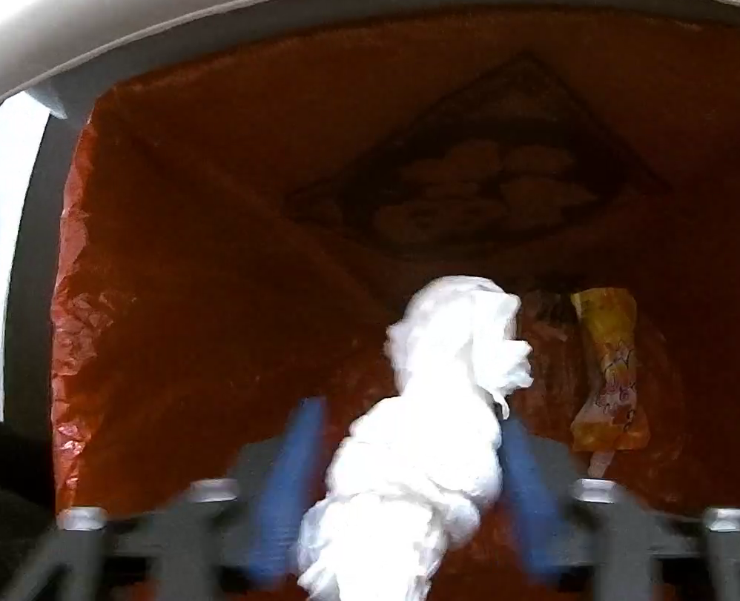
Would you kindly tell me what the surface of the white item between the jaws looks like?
It looks crumpled and twisted, with many folds.
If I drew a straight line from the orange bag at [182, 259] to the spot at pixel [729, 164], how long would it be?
Best guess: 0.308 m.
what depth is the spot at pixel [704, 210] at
That's 0.245 m.
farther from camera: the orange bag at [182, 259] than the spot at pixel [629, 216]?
nope
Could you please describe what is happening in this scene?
A gripper with blue-lined jaws is positioned over a bin lined with a reddish-orange bag, with a crumpled, twisted white item between its jaws. A small, mostly yellow wrapper lies inside the bag. The bag also has a dark diamond-shaped print on its far side.
